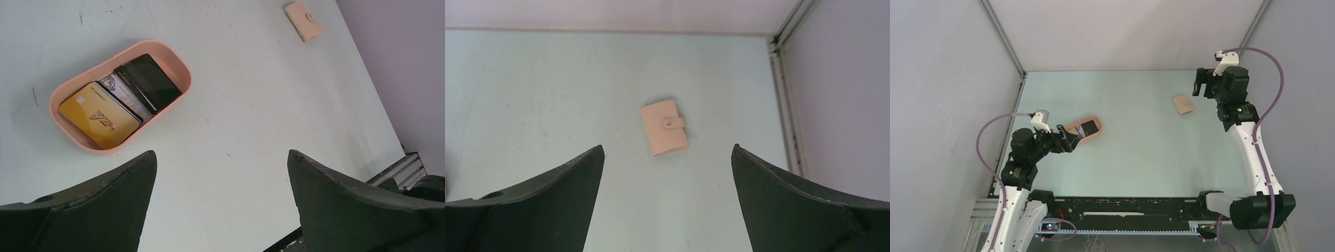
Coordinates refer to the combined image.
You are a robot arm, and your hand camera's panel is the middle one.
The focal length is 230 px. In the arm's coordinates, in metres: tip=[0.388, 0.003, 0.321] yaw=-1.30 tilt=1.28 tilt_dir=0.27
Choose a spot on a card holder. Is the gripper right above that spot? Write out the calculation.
Card holder: at (664, 127)
Spot straight below the gripper: (665, 194)
Gap right in the image ~ -0.002 m
Gap up in the image ~ 0.127 m
Image right, in the arm's axes = (cos(yaw), sin(yaw)) = (cos(-1.30), sin(-1.30)) = (0.267, -0.964)
Image up, in the arm's axes = (-sin(yaw), cos(yaw)) = (0.964, 0.267)
Move = gap right * image right + gap up * image up = -0.002 * (0.267, -0.964) + 0.127 * (0.964, 0.267) = (0.122, 0.036) m
Goal = tip + move = (0.388, 0.003) + (0.122, 0.036) = (0.510, 0.039) m
Distance to move = sqrt(0.122**2 + 0.036**2) = 0.127 m
Lined up (within 0.02 m)? 0.127 >= 0.02, so no
